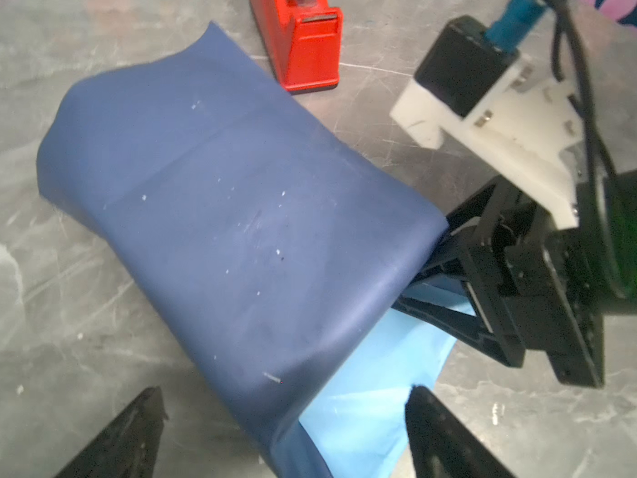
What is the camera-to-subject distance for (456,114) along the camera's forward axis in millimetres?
145

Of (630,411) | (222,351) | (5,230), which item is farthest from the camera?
(630,411)

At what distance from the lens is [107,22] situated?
310 millimetres

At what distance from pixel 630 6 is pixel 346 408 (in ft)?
2.137

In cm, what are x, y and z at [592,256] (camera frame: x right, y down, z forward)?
(10.9, 0.6, 13.4)

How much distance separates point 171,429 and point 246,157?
0.158m

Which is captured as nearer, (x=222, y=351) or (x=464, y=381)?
(x=222, y=351)

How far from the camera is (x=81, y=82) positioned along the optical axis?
0.172 meters

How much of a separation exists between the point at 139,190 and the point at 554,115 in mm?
198

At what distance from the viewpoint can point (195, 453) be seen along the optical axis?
0.176 meters

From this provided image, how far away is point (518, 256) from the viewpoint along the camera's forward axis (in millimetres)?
127

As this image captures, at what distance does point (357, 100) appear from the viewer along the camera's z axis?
31.6 centimetres

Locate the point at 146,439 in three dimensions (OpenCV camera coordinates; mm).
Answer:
(-49, 53, 82)

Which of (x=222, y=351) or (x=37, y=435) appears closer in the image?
(x=222, y=351)

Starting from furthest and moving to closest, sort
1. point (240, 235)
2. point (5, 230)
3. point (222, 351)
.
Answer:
point (5, 230), point (240, 235), point (222, 351)

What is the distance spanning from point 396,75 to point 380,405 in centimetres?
30.6

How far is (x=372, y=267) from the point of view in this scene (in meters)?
0.151

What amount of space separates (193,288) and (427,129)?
0.134 meters

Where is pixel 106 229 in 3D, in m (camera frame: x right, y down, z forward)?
(-0.108, -0.005, 0.144)

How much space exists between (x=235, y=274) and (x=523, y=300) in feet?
0.404

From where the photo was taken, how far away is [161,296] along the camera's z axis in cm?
13.7

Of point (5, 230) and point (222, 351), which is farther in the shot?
point (5, 230)

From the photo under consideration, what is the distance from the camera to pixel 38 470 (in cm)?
15.9
